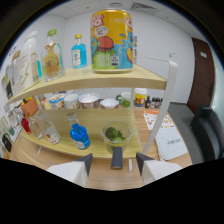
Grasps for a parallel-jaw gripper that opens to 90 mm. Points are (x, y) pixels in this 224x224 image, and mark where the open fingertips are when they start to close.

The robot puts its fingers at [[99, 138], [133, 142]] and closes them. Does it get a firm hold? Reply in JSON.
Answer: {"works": true}

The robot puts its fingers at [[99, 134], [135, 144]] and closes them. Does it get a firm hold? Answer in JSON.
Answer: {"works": true}

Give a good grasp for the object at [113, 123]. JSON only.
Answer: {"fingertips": [[99, 138], [133, 146]]}

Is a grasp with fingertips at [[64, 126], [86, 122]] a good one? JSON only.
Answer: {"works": true}

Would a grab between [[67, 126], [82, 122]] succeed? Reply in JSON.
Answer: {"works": true}

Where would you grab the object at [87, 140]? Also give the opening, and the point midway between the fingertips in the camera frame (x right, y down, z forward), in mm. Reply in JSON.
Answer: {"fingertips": [[65, 129], [84, 124]], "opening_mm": 42, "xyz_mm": [-75, 29, 165]}

